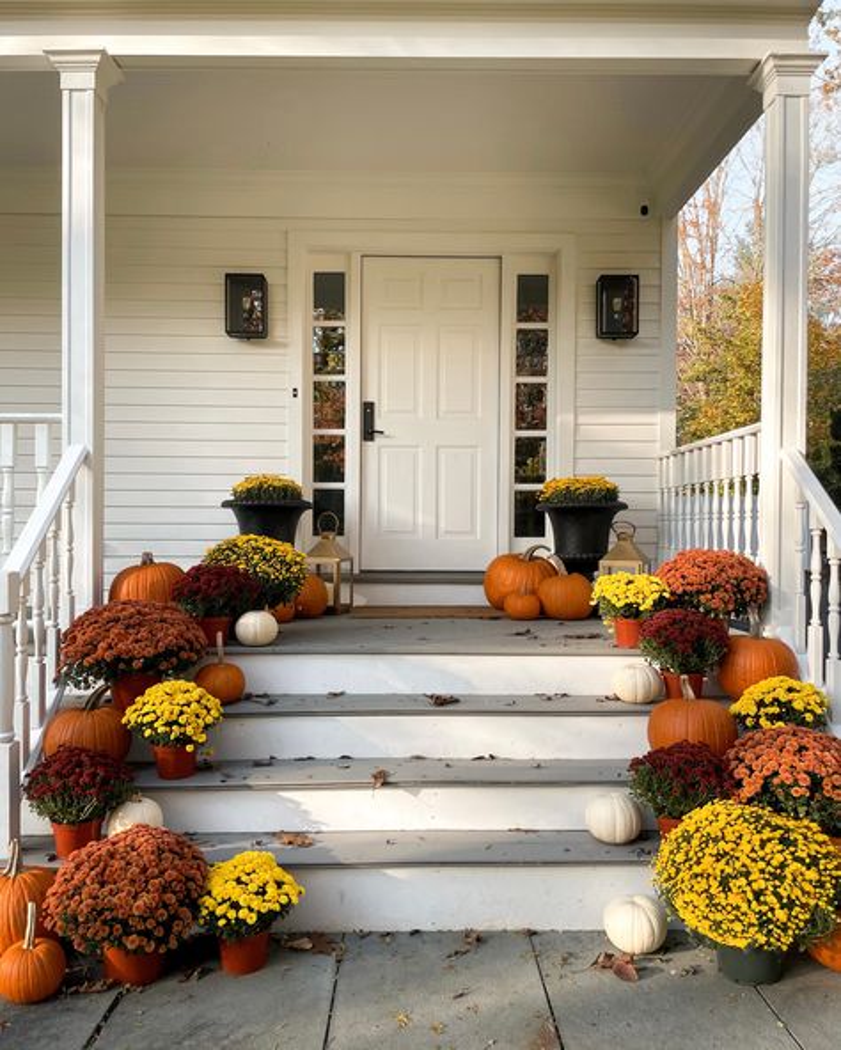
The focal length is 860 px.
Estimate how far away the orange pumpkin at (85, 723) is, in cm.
268.0
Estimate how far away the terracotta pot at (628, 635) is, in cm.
330.5
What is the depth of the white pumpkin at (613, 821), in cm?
253.5
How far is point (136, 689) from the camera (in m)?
2.82
